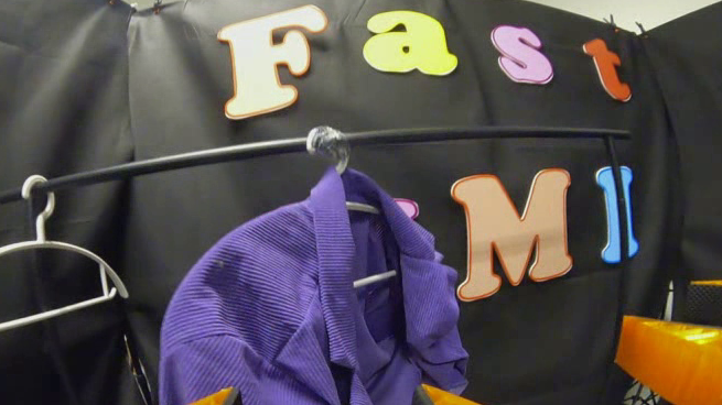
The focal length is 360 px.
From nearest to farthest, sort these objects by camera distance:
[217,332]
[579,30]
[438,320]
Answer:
[217,332] → [438,320] → [579,30]

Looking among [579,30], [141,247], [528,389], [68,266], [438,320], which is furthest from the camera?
[579,30]

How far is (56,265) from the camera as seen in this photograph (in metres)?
0.413

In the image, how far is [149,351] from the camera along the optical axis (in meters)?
0.551

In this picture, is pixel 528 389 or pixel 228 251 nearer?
pixel 228 251

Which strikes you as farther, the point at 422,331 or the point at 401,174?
the point at 401,174

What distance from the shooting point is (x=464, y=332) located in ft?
2.274

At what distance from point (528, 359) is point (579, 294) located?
217 mm

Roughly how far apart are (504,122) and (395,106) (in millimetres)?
263

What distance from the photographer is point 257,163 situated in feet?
2.277

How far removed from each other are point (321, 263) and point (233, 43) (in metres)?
0.717

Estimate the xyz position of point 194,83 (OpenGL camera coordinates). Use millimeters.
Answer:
(-374, 324, -707)

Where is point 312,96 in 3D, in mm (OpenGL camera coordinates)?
(-99, 261, -720)

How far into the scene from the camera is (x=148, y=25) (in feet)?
2.364

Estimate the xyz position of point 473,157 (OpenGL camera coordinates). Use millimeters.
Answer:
(243, 111, -729)

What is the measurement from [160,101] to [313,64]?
0.361m

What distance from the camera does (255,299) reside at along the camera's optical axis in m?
0.234

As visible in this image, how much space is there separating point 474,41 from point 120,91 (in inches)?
34.07

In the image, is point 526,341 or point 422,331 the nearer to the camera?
point 422,331

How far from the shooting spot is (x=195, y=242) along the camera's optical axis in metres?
0.637

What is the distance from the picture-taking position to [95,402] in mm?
412

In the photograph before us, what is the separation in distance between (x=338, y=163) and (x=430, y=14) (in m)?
0.705

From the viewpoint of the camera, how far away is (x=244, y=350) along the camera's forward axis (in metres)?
0.201
